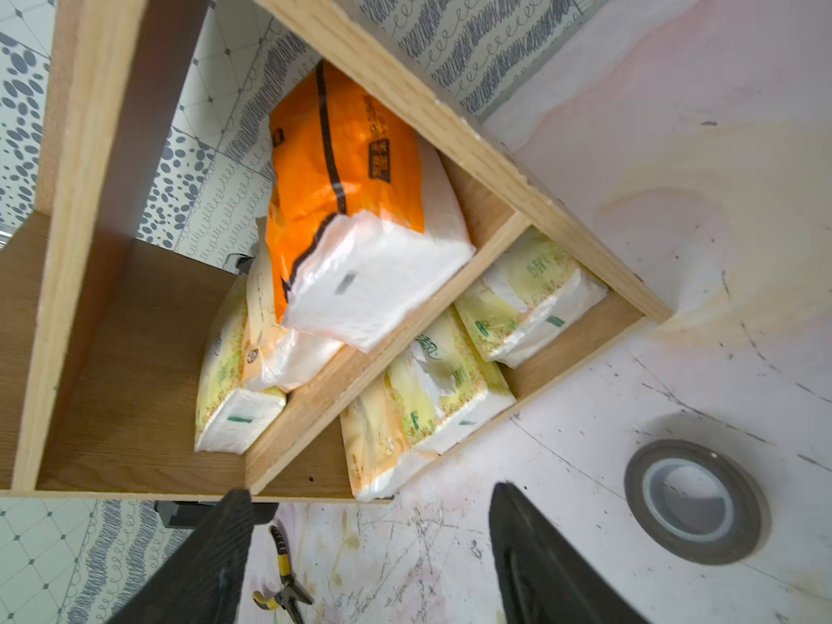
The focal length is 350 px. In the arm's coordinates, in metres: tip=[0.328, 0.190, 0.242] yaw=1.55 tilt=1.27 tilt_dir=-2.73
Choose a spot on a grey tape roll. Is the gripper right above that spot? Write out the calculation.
Grey tape roll: pixel (693, 499)
Where the gripper would land: (656, 533)
Gap right in the image ≈ 0.018 m
Gap up in the image ≈ 0.015 m
Image right, in the arm's axes = (cos(yaw), sin(yaw)) = (cos(1.55), sin(1.55)) = (0.021, 1.000)
Image up, in the arm's axes = (-sin(yaw), cos(yaw)) = (-1.000, 0.021)
Move = gap right × image right + gap up × image up = 0.018 × (0.021, 1.000) + 0.015 × (-1.000, 0.021) = (-0.015, 0.018) m
Target = tip + move = (0.328, 0.190) + (-0.015, 0.018) = (0.313, 0.208) m
Distance to move = √((-0.015)² + 0.018²) = 0.023 m
Lined up (within 0.02 m)? 0.023 ≥ 0.02, so no
